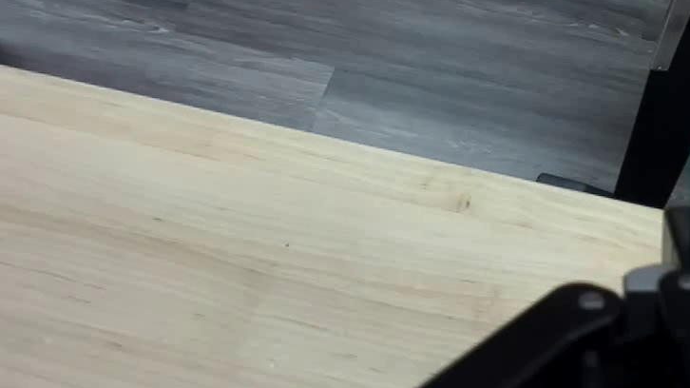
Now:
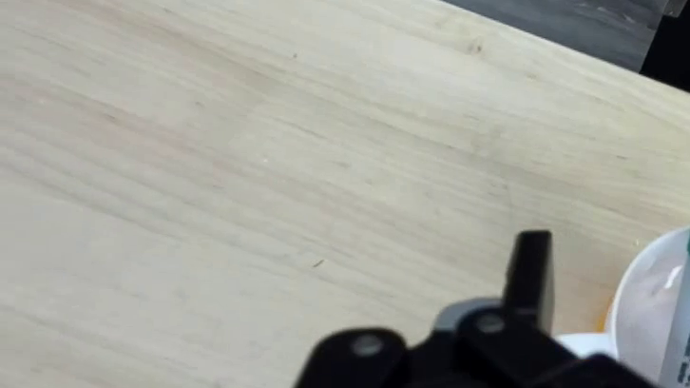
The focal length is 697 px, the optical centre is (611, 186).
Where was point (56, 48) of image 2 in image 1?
[55, 280]
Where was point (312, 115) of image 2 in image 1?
[311, 307]
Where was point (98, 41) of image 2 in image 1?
[94, 264]
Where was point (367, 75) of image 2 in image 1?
[360, 254]
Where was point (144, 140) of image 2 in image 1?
[152, 363]
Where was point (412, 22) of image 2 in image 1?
[398, 187]
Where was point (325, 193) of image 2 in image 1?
out of view
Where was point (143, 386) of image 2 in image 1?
out of view
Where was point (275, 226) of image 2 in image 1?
out of view
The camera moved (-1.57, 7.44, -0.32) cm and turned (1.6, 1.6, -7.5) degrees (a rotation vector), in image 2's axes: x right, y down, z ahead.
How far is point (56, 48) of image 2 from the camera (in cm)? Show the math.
Match in image 1: (55, 280)
Lens distortion: small
With the camera's turn undone = (55, 280) rotated by (-1.6, -1.6, 7.5) degrees = (12, 226)
Shift in y = 226 - 48 = 178 px
Pixels from centre = 226 - 186 = 40 px
Depth = (focal length * move down - pixels from centre * move ahead) / shift = (697 * 7.44 - 40 * (-0.32)) / 178 = (5185.68 - (-12.8)) / 178 = 5198.48 / 178 = 29.2 cm
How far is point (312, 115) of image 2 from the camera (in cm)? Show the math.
Match in image 1: (311, 307)
Lens distortion: small
With the camera's turn undone = (311, 307) rotated by (-1.6, -1.6, 7.5) degrees = (271, 287)
Shift in y = 287 - 115 = 172 px
Pixels from centre = 287 - 186 = 101 px
Depth = (focal length * move down - pixels from centre * move ahead) / shift = (697 * 7.44 - 101 * (-0.32)) / 172 = (5185.68 - (-32.32)) / 172 = 5218 / 172 = 30.3 cm
